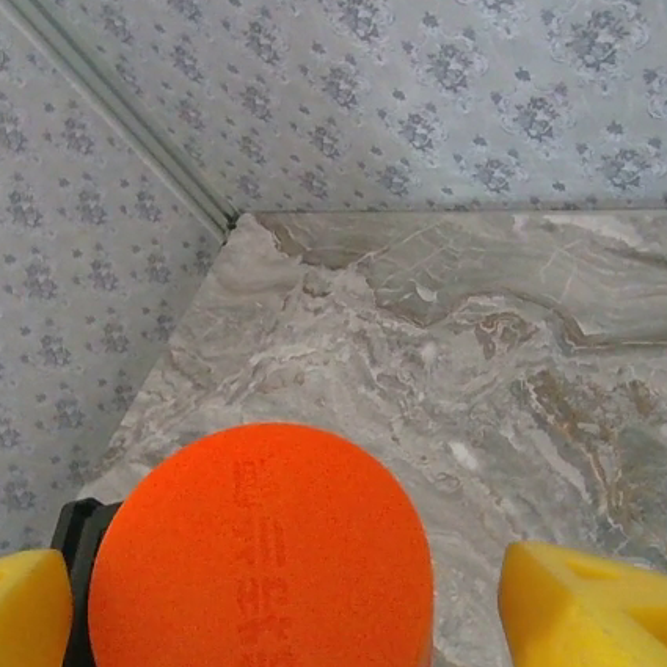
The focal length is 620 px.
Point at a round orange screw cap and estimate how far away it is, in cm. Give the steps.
Location: (261, 590)
Endpoints: (93, 572), (430, 572)
Size in the image = 430 − 93 = 337 px
True size ≈ 4.7 cm
Depth = focal length × true size ÷ size in the image = 620 × 4.7 ÷ 337 = 8.6 cm
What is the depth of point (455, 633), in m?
0.435
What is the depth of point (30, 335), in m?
0.743
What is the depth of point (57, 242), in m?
0.753
